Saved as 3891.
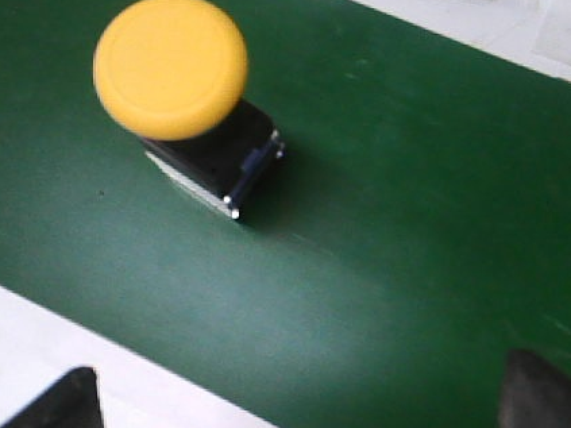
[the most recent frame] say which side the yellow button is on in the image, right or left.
left
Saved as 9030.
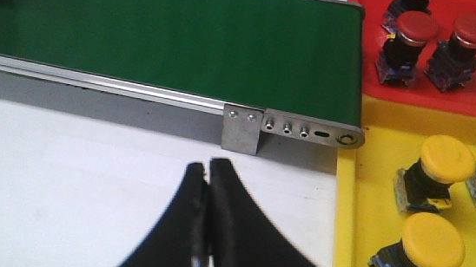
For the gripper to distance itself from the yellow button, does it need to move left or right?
left
